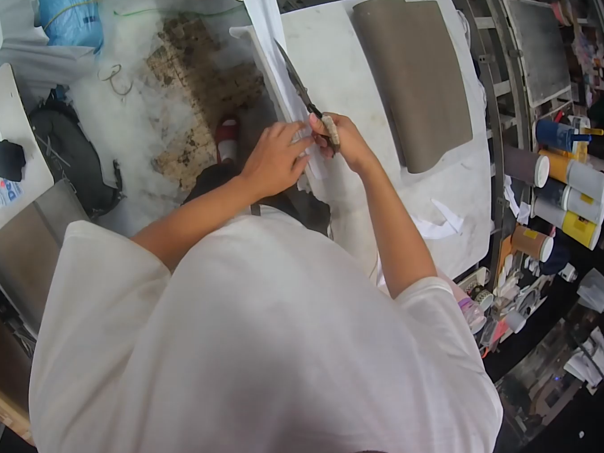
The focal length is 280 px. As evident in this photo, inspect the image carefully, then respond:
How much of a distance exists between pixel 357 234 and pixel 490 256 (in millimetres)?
694

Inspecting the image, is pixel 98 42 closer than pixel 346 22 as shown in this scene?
No

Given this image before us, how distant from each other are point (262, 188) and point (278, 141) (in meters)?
0.083

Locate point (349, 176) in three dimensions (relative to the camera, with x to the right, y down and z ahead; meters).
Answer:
(0.107, -0.108, 0.598)

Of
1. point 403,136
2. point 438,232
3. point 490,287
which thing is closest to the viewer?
point 403,136

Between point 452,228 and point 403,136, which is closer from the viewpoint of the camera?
point 403,136

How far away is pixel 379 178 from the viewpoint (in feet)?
1.404

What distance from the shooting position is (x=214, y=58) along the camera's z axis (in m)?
1.048

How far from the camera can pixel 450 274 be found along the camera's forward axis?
31.74 inches

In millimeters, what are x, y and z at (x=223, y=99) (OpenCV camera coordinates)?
(-355, -591, 1150)

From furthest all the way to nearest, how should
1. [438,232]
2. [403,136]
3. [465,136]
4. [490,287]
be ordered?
[490,287] → [438,232] → [465,136] → [403,136]

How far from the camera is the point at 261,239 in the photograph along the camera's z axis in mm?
381

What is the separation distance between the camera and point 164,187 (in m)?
1.234

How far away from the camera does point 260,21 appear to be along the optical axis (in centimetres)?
41.6

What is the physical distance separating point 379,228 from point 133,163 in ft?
3.970

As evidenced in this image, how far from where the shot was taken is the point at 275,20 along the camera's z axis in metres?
0.415

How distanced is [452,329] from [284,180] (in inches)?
13.68

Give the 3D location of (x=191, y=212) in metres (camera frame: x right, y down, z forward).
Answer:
(-0.166, -0.020, 0.393)

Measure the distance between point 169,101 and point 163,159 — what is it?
0.287 m

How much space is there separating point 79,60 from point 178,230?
88.4 centimetres

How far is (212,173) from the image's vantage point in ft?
3.224

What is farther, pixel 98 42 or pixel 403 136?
pixel 98 42

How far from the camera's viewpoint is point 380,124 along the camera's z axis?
55.7 centimetres
